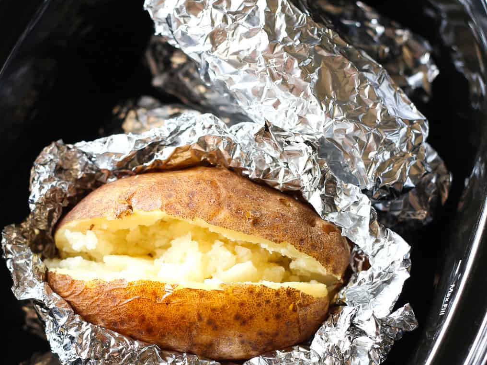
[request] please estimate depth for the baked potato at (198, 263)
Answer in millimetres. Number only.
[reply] 431
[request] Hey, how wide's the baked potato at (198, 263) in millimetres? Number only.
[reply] 78
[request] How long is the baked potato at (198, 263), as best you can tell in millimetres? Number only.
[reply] 122
